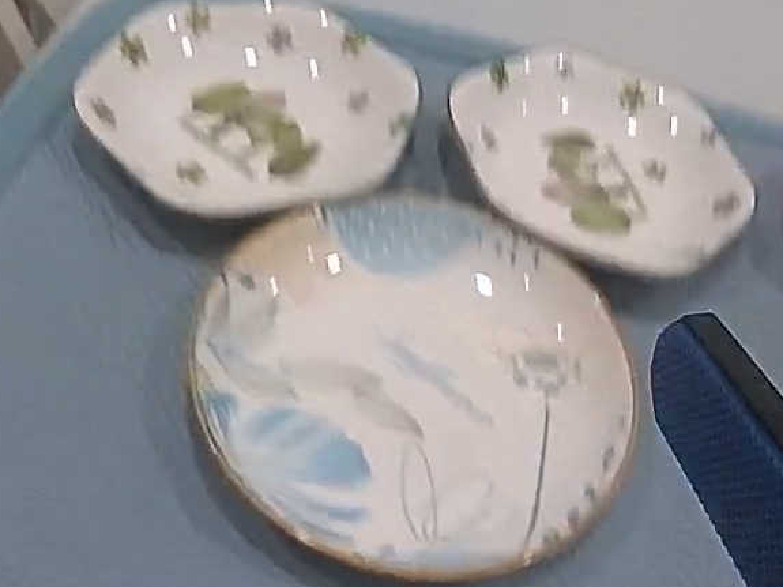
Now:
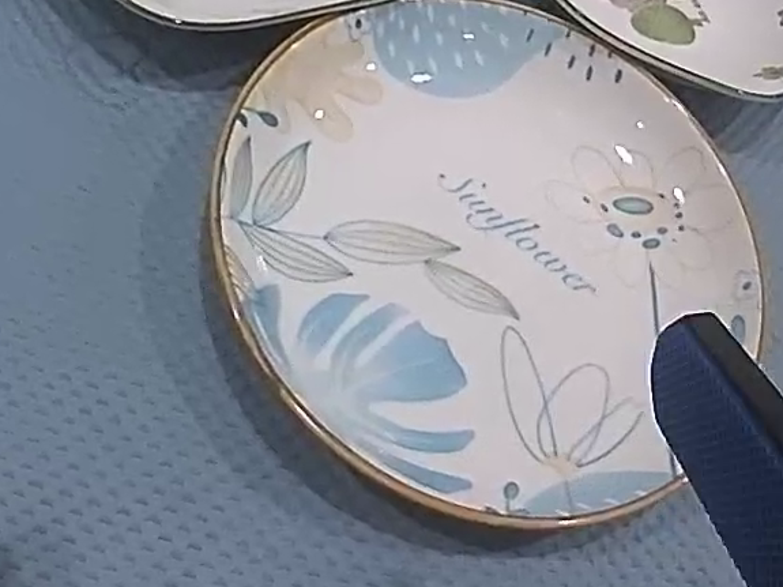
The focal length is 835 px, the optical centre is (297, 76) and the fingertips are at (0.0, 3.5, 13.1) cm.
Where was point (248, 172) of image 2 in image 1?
[225, 317]
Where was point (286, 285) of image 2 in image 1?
[242, 395]
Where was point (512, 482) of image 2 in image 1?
[392, 547]
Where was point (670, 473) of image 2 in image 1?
[524, 551]
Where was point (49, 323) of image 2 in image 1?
[73, 407]
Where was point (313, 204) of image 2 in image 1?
[275, 344]
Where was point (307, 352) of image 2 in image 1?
[249, 441]
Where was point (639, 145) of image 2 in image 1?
[549, 314]
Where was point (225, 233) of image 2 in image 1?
[199, 355]
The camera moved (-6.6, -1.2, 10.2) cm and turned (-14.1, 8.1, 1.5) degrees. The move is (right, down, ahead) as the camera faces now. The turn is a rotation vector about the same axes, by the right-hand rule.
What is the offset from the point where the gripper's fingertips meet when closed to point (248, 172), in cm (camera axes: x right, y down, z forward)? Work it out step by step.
Match in image 1: (225, 317)
Lens distortion: small
With the camera's turn undone = (225, 317) rotated by (14.1, -8.1, -1.5) degrees = (112, 111)
Parallax in x = 112 - 248 = -136 px
Pixels from centre = 112 - 297 = -185 px
Depth = (focal length · move right - pixels from centre · move ahead) / parallax = (835 · (-6.6) - (-185) · 10.2) / (-136) = (-5511 - (-1887)) / (-136) = -3624 / (-136) = 26.6 cm
Right of the camera = (x - centre x) · depth / focal length = (248 - 297) · 26.6 / 835 = -1.6 cm
Down from the camera = (y - centre y) · depth / focal length = (172 - 76) · 26.6 / 835 = 3.1 cm
From the fingertips = (right, down, depth) - fingertips = (-1.6, 3.1, 26.6) - (0.0, 3.5, 13.1) = (-1.6, -0.4, 13.5) cm
Between the fingers? no
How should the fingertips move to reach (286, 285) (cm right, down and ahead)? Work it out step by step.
Match in image 1: (242, 395)
Lens distortion: large, but it mostly cancels out here
With the camera's turn undone = (242, 395) rotated by (14.1, -8.1, -1.5) degrees = (133, 182)
Parallax in x = 133 - 286 = -153 px
Pixels from centre = 133 - 297 = -164 px
Depth = (focal length · move right - pixels from centre · move ahead) / parallax = (835 · (-6.6) - (-164) · 10.2) / (-153) = (-5511 - (-1672.8)) / (-153) = -3838.2 / (-153) = 25.1 cm
Right of the camera = (x - centre x) · depth / focal length = (286 - 297) · 25.1 / 835 = -0.3 cm
Down from the camera = (y - centre y) · depth / focal length = (285 - 76) · 25.1 / 835 = 6.3 cm
From the fingertips = (right, down, depth) - fingertips = (-0.3, 6.3, 25.1) - (0.0, 3.5, 13.1) = (-0.3, 2.8, 12.0) cm
Between the fingers? no
